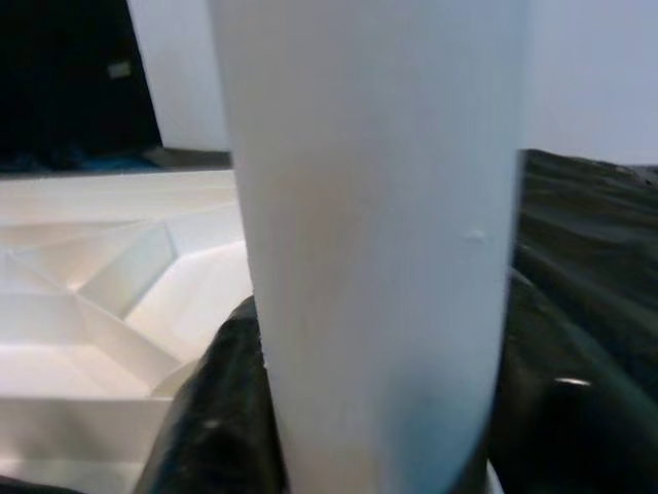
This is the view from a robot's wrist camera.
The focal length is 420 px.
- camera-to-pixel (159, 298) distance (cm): 25.5
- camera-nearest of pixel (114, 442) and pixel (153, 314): pixel (114, 442)
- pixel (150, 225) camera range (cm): 30.1
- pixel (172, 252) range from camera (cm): 29.6
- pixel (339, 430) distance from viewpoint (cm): 5.6
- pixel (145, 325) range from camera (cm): 22.9
